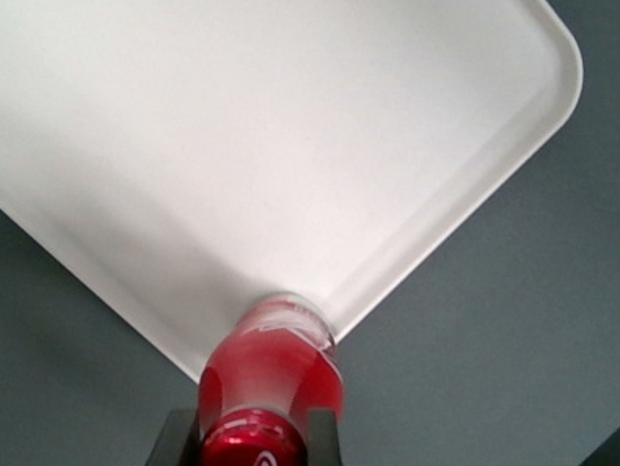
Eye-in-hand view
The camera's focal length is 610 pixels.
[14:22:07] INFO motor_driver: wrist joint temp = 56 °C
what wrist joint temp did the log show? the log shows 56 °C.
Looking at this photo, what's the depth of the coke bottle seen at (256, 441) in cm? 13.2 cm
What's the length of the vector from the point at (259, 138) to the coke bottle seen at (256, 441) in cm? 19.4 cm
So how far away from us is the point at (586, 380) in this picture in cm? 36.1 cm
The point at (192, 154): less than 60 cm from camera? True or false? true
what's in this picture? a gripper is holding a red bottle with a shiny red cap over the corner of a white tray on a dark grey surface.
